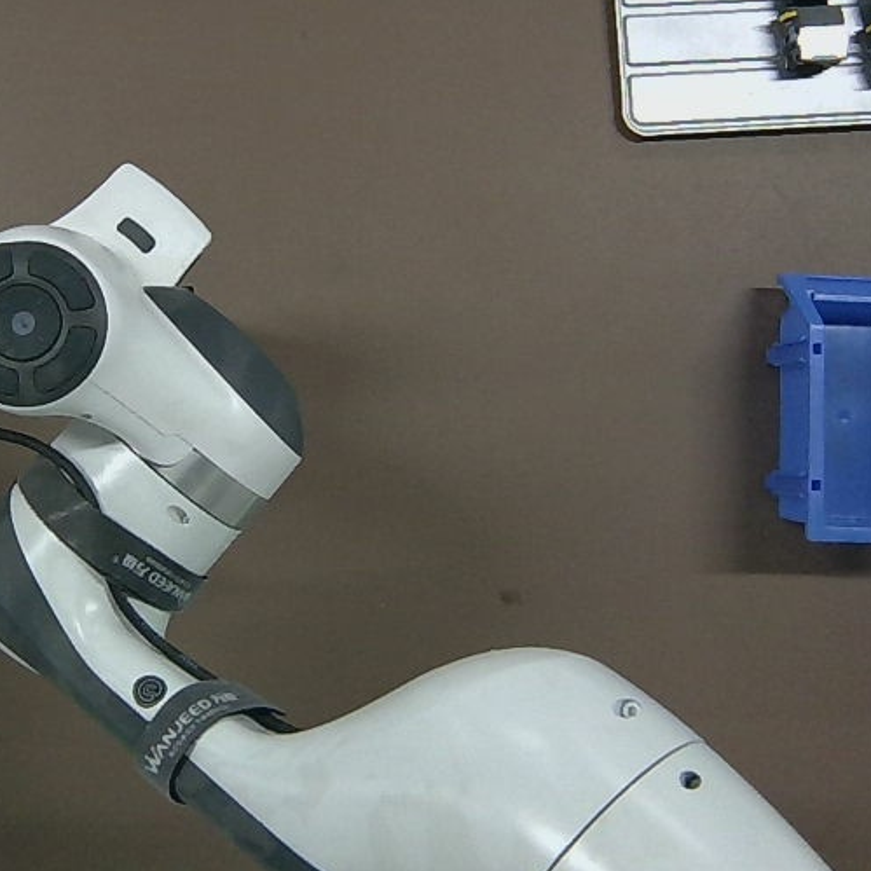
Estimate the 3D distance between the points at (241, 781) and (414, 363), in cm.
43.2
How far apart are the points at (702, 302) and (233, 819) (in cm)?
54.6
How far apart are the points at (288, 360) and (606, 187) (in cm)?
26.1
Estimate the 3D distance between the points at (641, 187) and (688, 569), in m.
0.274
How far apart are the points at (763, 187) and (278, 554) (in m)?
0.437
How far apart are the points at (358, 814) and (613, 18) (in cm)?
63.8
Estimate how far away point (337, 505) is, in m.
0.841
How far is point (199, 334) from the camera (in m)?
0.535
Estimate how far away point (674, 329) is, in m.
0.854
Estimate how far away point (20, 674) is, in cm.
83.2
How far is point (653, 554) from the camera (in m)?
0.841
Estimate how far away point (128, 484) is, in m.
0.525
